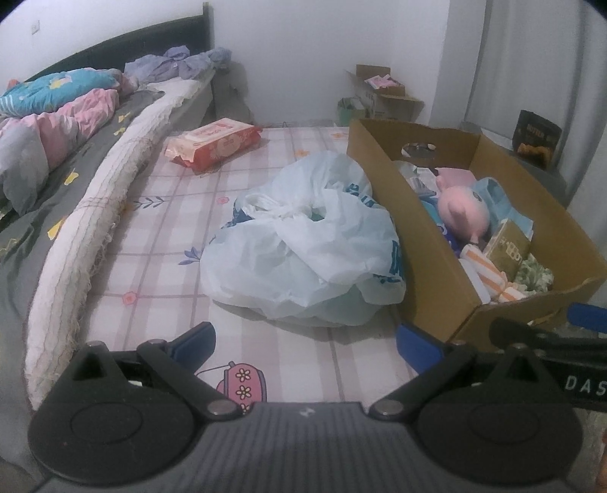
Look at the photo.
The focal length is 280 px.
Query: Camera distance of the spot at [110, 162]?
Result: 42.4 cm.
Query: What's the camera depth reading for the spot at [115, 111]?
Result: 80.8 cm.
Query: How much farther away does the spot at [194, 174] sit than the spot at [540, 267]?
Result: 18.1 cm.
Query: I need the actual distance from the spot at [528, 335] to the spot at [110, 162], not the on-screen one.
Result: 63.2 cm.
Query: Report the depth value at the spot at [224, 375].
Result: 24.6 cm.
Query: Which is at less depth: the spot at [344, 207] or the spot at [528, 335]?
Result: The spot at [528, 335].
